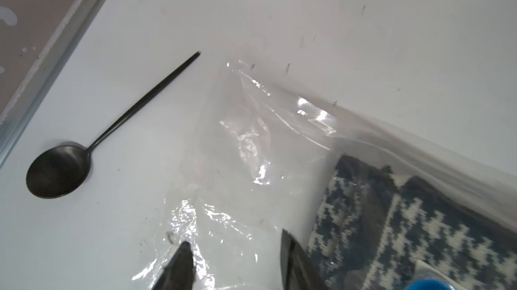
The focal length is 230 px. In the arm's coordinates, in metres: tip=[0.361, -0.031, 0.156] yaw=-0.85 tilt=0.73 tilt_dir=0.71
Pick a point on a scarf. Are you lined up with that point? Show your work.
Scarf: at (428, 239)
Spot straight below the gripper: (235, 211)
Offset right in the picture: about 0.152 m
Offset up in the picture: about -0.015 m
Picture right, in the arm's axes = (cos(yaw), sin(yaw)) = (cos(-0.85), sin(-0.85)) = (0.660, -0.751)
Picture up, in the arm's axes = (-sin(yaw), cos(yaw)) = (0.751, 0.660)
Move = offset right * picture right + offset up * picture up = 0.152 * (0.660, -0.751) + (-0.015) * (0.751, 0.660) = (0.089, -0.124) m
Goal = tip + move = (0.361, -0.031) + (0.089, -0.124) = (0.450, -0.155) m
Distance to move = sqrt(0.089^2 + (-0.124)^2) = 0.153 m
Lined up (within 0.02 m)? 0.153 >= 0.02, so no
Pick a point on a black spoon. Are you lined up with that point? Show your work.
Black spoon: at (60, 170)
Spot straight below the gripper: (235, 211)
Offset right in the picture: about -0.176 m
Offset up in the picture: about 0.038 m
Picture right, in the arm's axes = (cos(yaw), sin(yaw)) = (cos(-0.85), sin(-0.85)) = (0.660, -0.751)
Picture up, in the arm's axes = (-sin(yaw), cos(yaw)) = (0.751, 0.660)
Move = offset right * picture right + offset up * picture up = -0.176 * (0.660, -0.751) + 0.038 * (0.751, 0.660) = (-0.088, 0.157) m
Goal = tip + move = (0.361, -0.031) + (-0.088, 0.157) = (0.273, 0.126) m
Distance to move = sqrt((-0.088)^2 + 0.157^2) = 0.180 m
Lined up (within 0.02 m)? 0.180 >= 0.02, so no
